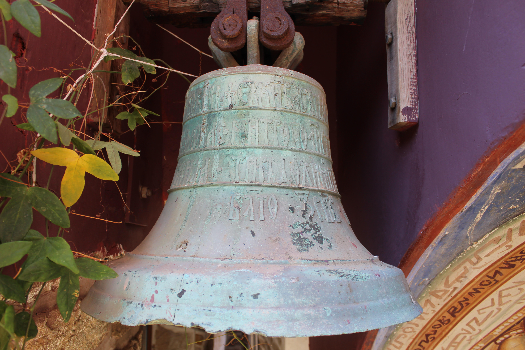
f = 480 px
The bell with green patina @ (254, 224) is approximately 33cm in width.
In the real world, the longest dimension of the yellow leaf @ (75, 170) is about 10cm.
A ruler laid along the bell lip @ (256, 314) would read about 36cm.
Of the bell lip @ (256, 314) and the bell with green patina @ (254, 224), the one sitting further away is the bell with green patina.
